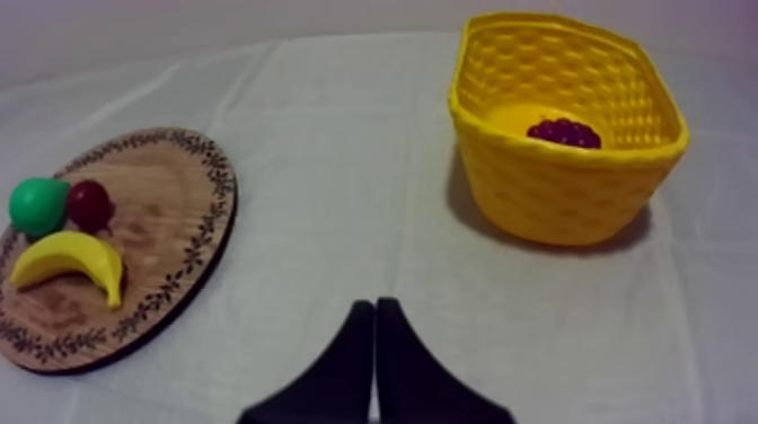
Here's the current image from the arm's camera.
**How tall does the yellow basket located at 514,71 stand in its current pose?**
4.1 inches

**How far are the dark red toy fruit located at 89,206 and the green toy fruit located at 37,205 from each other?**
2.7 inches

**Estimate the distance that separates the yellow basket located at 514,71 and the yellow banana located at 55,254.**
19.0 inches

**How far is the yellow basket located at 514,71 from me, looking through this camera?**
17.0 inches

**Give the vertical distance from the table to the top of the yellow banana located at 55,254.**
1.4 inches

